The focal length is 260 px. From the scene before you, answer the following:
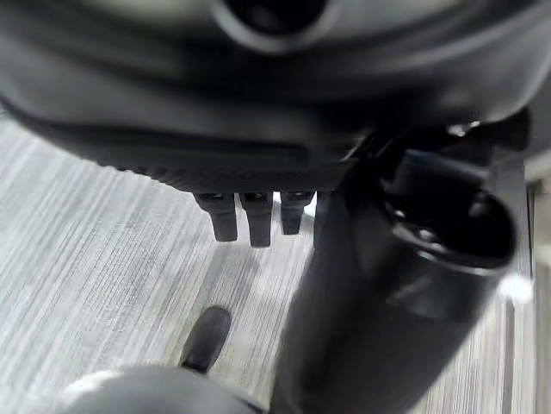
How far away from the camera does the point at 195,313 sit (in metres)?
0.558

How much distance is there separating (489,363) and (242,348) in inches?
24.52

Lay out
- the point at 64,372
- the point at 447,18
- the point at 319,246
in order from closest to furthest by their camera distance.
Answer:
1. the point at 447,18
2. the point at 319,246
3. the point at 64,372

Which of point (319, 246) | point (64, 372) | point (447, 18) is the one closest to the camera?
point (447, 18)

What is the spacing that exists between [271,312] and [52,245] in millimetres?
464

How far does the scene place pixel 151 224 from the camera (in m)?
0.565

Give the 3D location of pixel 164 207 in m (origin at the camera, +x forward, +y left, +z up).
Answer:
(0.577, 0.273, 0.022)

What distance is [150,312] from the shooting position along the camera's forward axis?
536 millimetres

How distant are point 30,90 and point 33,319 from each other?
649 millimetres

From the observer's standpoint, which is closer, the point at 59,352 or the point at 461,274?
the point at 461,274

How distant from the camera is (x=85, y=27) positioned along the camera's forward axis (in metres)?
0.038

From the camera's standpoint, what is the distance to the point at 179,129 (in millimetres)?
53

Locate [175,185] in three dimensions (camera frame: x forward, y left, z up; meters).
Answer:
(0.084, 0.036, 0.011)

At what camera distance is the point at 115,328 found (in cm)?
51.6

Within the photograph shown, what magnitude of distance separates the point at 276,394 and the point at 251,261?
476mm

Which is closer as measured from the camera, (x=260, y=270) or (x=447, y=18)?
(x=447, y=18)

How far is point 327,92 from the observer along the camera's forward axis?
48 mm

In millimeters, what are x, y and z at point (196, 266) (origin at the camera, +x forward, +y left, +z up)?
(573, 200, -109)

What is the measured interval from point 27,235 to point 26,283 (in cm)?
9.3

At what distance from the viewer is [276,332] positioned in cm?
58.5

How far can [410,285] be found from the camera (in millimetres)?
45

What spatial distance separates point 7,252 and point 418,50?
2.370 feet

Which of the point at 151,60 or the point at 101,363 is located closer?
the point at 151,60
